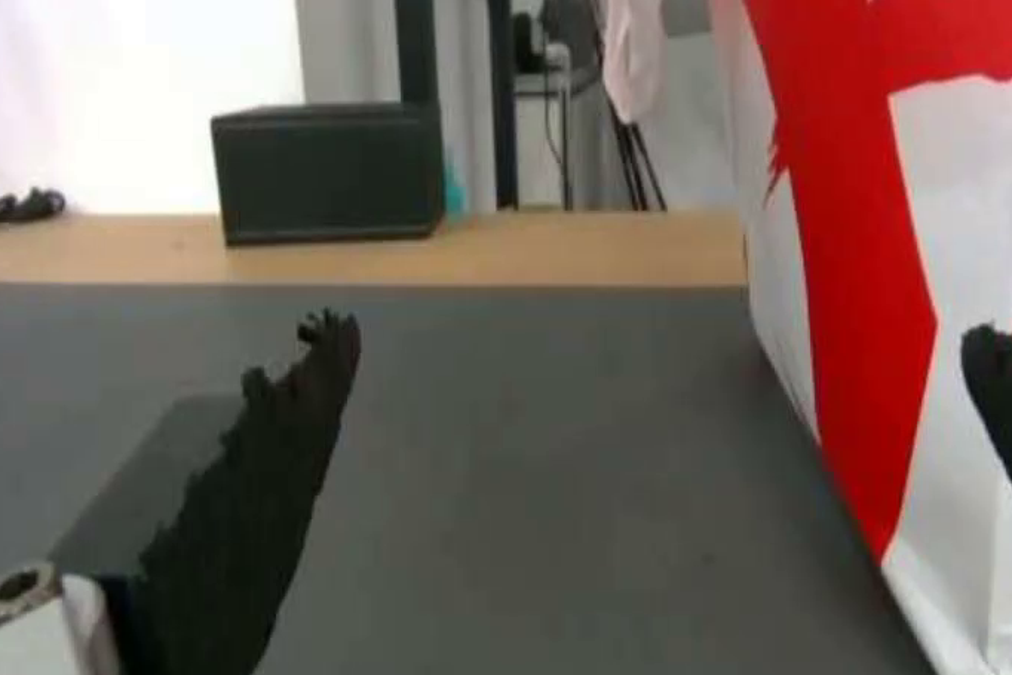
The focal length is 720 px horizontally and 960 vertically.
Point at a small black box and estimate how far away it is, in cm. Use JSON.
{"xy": [312, 172], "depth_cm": 70.9}
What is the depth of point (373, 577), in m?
0.29
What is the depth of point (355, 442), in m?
0.37
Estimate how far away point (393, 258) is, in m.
0.66
